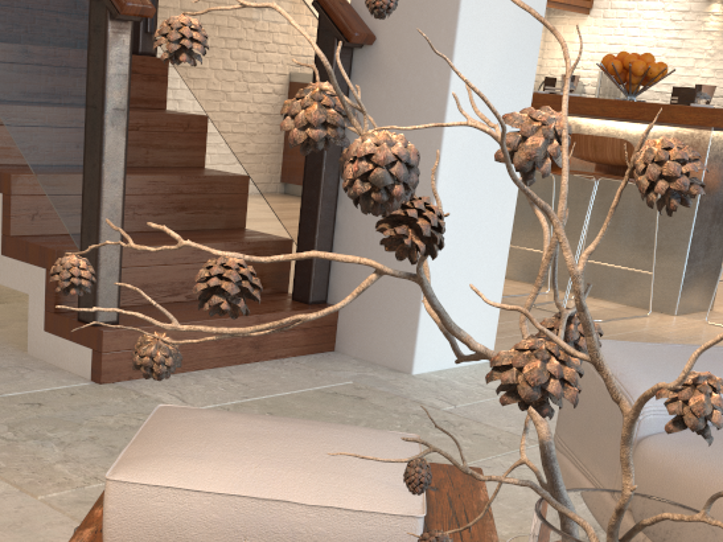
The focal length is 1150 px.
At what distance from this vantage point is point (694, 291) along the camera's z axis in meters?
5.56

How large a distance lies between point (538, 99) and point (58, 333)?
281cm

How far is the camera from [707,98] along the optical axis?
17.8ft

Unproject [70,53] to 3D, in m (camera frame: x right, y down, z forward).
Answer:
(-0.83, -0.61, 3.35)

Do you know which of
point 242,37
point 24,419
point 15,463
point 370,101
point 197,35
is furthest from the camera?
point 242,37

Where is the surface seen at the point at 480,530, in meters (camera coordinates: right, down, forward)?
(0.16, 0.34, 1.48)

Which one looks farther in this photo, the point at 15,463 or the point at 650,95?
the point at 650,95

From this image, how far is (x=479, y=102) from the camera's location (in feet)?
12.4

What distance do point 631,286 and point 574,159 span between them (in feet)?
2.23

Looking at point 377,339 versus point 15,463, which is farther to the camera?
point 377,339

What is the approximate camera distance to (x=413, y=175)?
0.58m

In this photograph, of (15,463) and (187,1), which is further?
(187,1)

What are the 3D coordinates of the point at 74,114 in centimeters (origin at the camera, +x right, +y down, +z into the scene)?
(-83, -45, 336)

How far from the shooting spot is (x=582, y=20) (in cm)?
1127

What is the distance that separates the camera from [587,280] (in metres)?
5.76

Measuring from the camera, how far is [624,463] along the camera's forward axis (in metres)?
0.64

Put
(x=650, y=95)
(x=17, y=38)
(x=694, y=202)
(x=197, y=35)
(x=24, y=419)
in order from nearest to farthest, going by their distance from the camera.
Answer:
(x=197, y=35) → (x=24, y=419) → (x=17, y=38) → (x=694, y=202) → (x=650, y=95)

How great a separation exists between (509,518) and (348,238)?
1.59m

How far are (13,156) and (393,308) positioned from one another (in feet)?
4.40

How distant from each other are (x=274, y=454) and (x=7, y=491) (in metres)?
1.11

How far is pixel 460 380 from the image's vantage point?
12.5 ft

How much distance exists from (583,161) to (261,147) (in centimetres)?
215

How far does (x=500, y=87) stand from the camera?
152 inches
